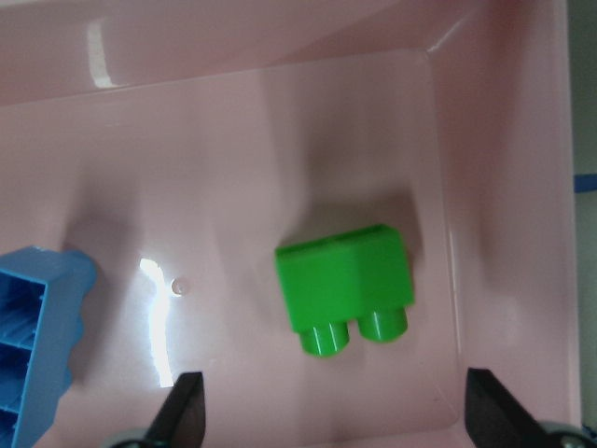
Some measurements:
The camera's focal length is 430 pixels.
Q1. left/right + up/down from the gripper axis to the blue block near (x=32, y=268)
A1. 13.6 centimeters left / 3.2 centimeters up.

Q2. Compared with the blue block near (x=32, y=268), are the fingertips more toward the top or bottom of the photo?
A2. Bottom.

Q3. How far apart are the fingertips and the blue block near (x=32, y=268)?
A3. ~14.6 centimeters.

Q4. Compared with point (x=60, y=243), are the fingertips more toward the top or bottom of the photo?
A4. Bottom.

